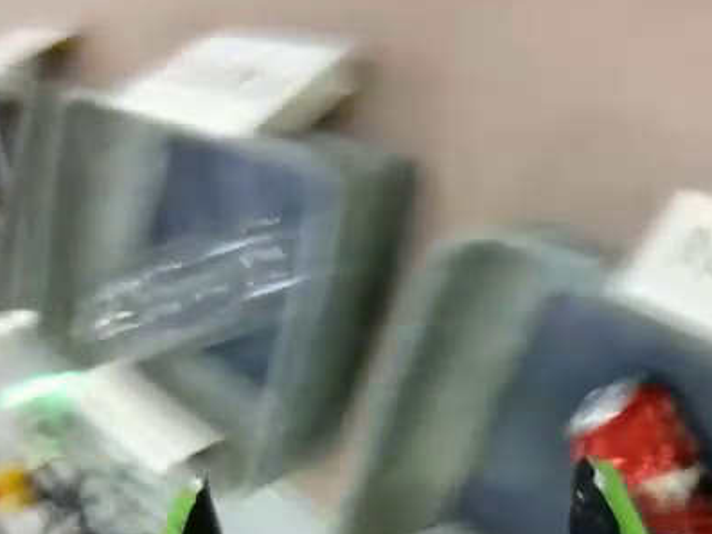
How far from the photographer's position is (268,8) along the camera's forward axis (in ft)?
1.599

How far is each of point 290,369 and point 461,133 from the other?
182mm

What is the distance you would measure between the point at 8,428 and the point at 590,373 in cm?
74.9

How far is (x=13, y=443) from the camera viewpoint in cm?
79.0

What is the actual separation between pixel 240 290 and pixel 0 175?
0.398 m

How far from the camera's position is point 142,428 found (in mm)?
445

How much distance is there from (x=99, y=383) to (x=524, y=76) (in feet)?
1.245

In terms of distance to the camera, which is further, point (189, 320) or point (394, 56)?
point (189, 320)

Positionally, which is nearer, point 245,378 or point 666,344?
point 666,344

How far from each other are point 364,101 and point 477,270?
0.530 ft

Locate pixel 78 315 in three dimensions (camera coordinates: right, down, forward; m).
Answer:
(-0.247, 0.039, 0.545)

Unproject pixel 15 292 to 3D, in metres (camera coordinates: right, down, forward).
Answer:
(-0.317, 0.017, 0.553)

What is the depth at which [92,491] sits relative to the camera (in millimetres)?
814

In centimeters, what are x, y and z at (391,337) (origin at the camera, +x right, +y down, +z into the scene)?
(2.3, 4.7, 43.7)

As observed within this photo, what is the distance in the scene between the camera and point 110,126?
51.2cm

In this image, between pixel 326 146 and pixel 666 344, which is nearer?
pixel 666 344

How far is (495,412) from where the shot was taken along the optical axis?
0.391m

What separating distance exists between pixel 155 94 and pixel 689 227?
0.339 metres

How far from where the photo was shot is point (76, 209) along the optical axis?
52.2cm

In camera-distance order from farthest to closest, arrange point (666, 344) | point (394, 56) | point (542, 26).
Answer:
point (394, 56), point (542, 26), point (666, 344)

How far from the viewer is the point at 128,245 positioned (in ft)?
1.799

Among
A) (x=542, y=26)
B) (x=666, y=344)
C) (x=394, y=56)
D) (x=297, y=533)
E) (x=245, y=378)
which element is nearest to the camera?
(x=666, y=344)

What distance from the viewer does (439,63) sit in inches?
16.37
